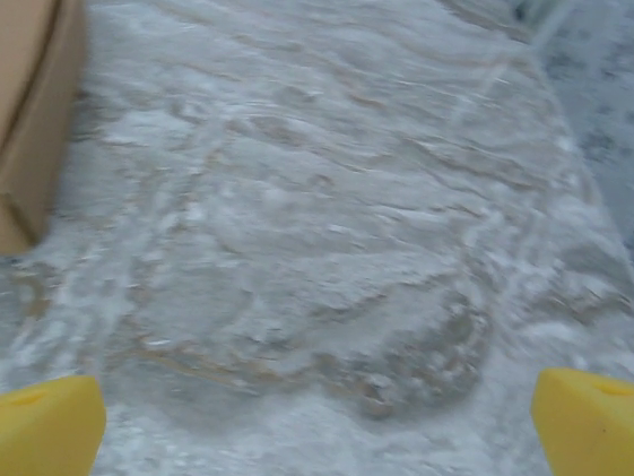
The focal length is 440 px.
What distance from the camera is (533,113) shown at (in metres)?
0.394

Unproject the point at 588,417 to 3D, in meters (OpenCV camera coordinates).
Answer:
(0.048, 0.032, 0.078)

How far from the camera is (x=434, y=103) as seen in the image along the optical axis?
368 millimetres

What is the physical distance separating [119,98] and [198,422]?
214 millimetres

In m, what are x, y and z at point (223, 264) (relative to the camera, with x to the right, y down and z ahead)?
(-0.054, 0.015, 0.257)

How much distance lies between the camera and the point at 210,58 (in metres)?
0.331

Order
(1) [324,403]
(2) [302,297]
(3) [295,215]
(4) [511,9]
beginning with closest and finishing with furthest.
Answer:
(1) [324,403], (2) [302,297], (3) [295,215], (4) [511,9]

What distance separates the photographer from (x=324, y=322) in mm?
255

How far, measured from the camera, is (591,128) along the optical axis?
0.441m

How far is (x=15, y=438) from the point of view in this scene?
0.227 ft

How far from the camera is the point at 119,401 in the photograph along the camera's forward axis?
8.32 inches

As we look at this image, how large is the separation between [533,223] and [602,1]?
10.78 inches

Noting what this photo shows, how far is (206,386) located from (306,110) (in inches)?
8.12

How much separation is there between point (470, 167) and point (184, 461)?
0.276 meters

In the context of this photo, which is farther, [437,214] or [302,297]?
[437,214]

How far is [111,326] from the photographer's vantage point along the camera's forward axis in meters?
0.226

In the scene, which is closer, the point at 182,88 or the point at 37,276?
the point at 37,276

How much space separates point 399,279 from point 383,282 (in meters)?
0.011

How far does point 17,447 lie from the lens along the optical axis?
0.070 meters

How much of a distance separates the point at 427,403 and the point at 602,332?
14.3cm

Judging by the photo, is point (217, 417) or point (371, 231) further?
point (371, 231)

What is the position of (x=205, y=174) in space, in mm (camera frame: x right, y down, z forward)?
(-72, -41, 282)

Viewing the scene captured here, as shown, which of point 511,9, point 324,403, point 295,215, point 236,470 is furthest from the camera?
point 511,9
